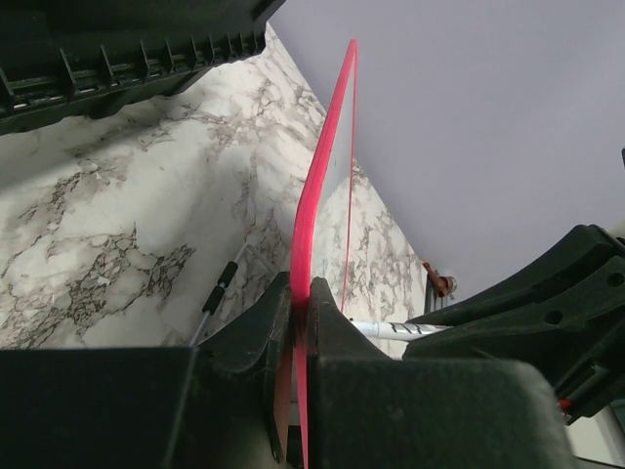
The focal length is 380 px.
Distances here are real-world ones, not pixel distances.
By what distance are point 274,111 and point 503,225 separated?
0.553 meters

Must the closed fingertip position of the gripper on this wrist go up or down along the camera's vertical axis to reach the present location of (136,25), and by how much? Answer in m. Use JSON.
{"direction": "up", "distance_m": 0.130}

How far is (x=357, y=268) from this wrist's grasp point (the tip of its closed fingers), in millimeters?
458

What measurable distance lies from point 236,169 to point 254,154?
0.055 m

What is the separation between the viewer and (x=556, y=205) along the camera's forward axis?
78.3cm

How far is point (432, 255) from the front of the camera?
0.909 m

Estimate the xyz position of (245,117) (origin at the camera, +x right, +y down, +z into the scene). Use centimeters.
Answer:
(-9.4, -16.5, 51.9)

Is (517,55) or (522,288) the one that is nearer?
(522,288)

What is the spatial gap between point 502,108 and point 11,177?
0.775 metres

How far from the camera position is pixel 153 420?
1.21 inches

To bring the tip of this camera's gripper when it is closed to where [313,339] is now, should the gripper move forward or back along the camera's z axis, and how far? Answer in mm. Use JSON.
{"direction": "back", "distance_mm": 63}

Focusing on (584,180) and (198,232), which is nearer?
(198,232)

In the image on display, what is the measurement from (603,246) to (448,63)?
640 millimetres

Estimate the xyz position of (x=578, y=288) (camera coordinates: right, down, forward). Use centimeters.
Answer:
(13.4, 2.5, 19.2)

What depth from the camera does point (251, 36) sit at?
13.51 inches

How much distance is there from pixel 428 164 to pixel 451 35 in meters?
0.248

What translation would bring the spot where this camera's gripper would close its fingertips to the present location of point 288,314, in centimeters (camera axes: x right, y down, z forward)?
(-0.1, 0.1, -4.6)

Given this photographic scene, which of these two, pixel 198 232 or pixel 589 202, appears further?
pixel 589 202

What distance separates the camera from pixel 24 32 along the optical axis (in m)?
0.143

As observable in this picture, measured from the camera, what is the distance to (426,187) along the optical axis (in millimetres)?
843

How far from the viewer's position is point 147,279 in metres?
0.289

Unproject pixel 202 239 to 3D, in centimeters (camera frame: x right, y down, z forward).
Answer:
(-10.4, 0.1, 35.5)

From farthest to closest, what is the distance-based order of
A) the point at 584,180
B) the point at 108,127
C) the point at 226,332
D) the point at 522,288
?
the point at 584,180 → the point at 108,127 → the point at 522,288 → the point at 226,332

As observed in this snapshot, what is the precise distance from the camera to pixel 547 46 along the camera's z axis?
2.213 feet

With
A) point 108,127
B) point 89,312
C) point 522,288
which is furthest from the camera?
point 108,127

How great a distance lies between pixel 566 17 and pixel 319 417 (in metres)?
0.852

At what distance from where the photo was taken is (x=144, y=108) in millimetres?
366
